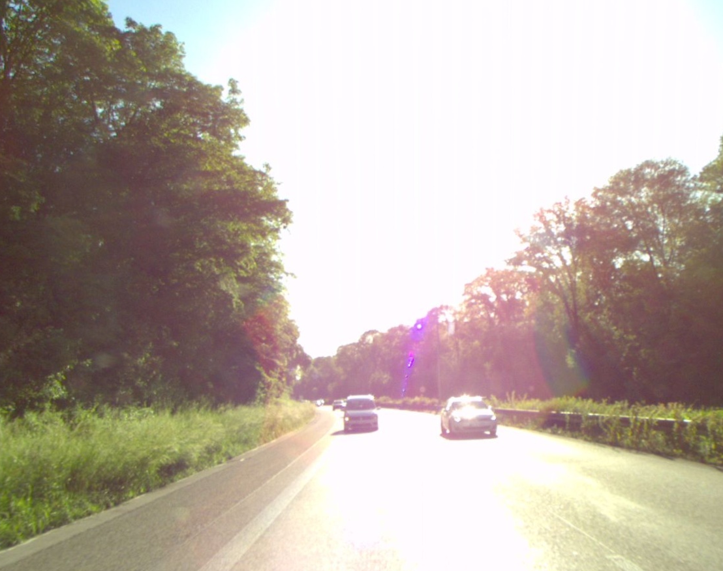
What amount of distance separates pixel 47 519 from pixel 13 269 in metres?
10.1

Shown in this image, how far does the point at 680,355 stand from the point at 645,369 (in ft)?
18.3

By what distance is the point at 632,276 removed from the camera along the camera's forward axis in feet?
226

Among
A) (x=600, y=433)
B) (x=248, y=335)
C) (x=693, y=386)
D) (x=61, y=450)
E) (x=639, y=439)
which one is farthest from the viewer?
(x=693, y=386)

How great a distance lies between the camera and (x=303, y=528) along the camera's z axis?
7481mm

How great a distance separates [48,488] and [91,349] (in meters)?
11.6

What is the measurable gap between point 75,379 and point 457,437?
580 inches

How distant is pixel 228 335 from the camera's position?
35585 mm

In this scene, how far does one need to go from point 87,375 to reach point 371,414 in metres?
14.2

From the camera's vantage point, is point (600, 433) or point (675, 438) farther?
point (600, 433)

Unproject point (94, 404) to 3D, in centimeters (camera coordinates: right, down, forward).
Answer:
(-786, 363, 1792)

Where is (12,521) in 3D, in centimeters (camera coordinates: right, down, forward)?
(-438, 299, 738)

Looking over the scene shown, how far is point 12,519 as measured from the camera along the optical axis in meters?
7.37

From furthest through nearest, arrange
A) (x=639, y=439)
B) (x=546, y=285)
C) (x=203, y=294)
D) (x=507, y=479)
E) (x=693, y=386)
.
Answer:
(x=546, y=285)
(x=693, y=386)
(x=203, y=294)
(x=639, y=439)
(x=507, y=479)

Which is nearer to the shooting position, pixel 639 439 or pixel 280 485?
pixel 280 485

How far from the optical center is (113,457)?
1028 centimetres

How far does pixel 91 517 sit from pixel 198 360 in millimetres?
21010

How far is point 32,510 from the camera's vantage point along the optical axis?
8.13 m

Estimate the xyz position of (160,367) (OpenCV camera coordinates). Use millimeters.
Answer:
(-7932, 3424, 24186)

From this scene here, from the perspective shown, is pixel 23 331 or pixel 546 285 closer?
pixel 23 331

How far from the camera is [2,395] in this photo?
46.2ft

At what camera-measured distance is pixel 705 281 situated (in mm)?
42933

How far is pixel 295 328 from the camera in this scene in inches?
1810
